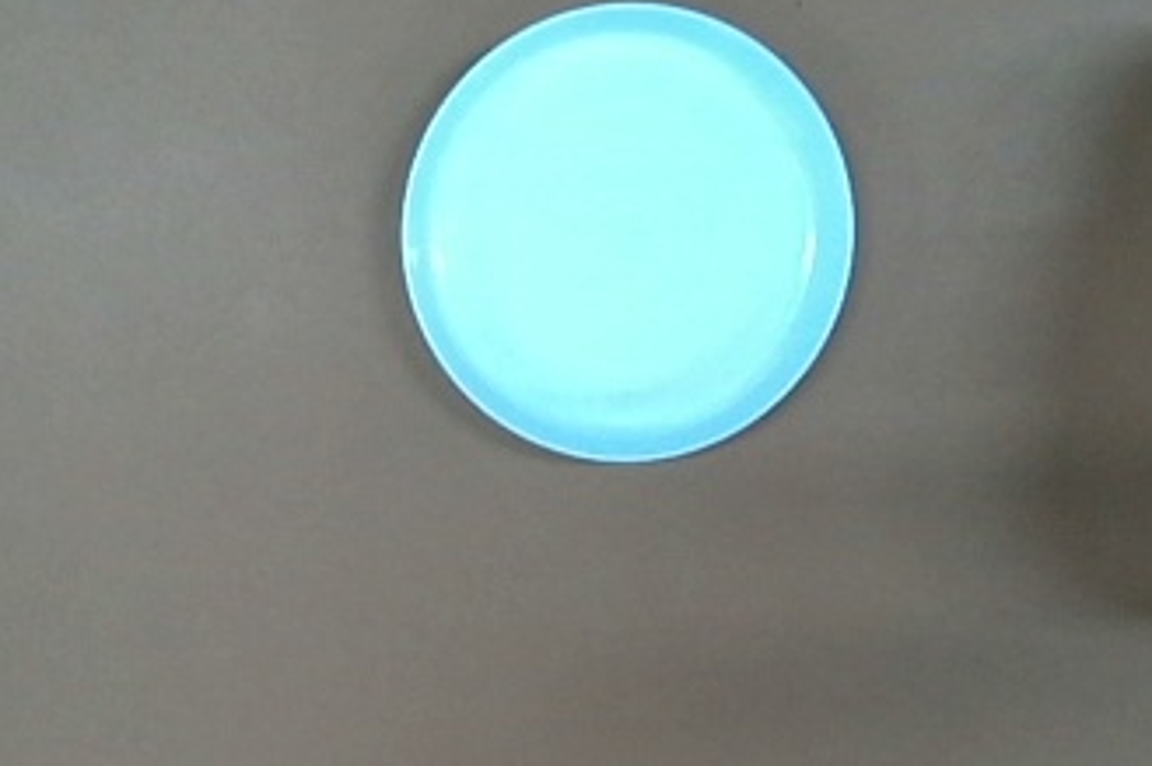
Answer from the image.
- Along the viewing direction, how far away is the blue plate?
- 568 mm
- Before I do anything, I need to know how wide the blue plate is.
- 186 mm
